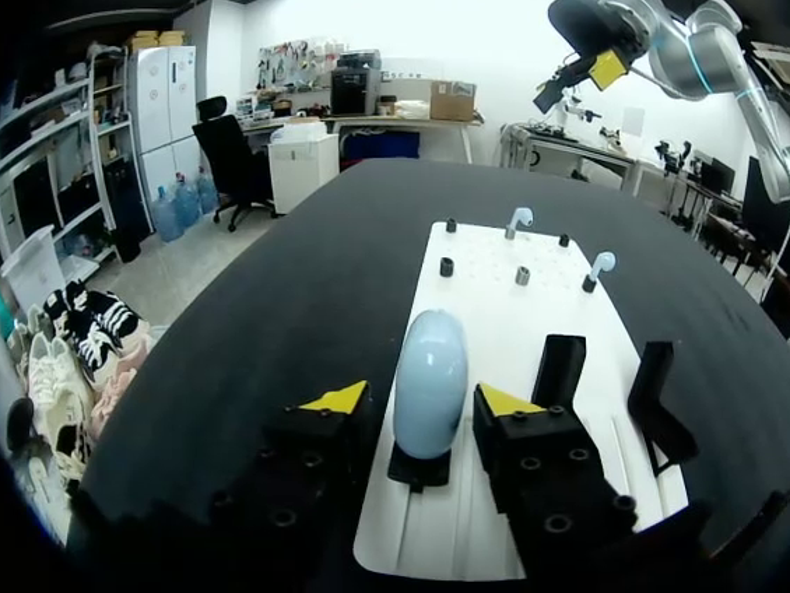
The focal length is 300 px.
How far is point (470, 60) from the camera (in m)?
2.324
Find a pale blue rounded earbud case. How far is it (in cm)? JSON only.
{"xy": [429, 383], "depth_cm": 8.4}
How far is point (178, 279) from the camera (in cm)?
144.3
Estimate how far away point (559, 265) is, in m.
0.255
